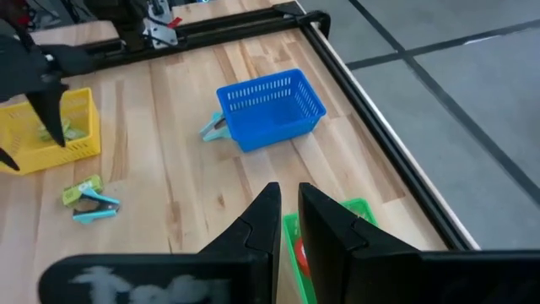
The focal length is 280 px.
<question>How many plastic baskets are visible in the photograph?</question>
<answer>Three baskets</answer>
<question>Could you tell me the width of the blue bin seen at <272, 107>?</question>
<answer>0.156 m</answer>
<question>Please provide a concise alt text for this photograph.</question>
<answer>A robotic gripper is positioned over a wooden tabletop holding plastic baskets and small items.</answer>
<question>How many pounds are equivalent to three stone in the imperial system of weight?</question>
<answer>Three stone are equivalent to 42 pounds.</answer>
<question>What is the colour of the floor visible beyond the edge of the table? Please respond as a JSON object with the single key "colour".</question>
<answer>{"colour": "grey"}</answer>
